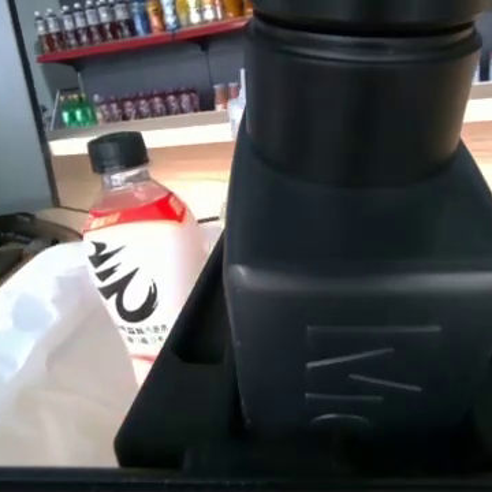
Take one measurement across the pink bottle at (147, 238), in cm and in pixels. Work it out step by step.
True size ≈ 6.2 cm
Opposite edges: (92, 267), (193, 215)
Apparent size = √((193 − 92)² + (267 − 215)²) = 114 px
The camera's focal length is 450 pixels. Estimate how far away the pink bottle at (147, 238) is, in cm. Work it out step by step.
Distance from the camera = focal length × true size / apparent size = 450 × 6.2 / 114 = 24.5 cm
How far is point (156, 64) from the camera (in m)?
2.035
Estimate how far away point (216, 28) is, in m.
1.771
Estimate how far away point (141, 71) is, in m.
2.057
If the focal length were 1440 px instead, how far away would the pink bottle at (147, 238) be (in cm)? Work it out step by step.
Distance from the camera = focal length × true size / apparent size = 1440 × 6.2 / 114 = 78.3 cm
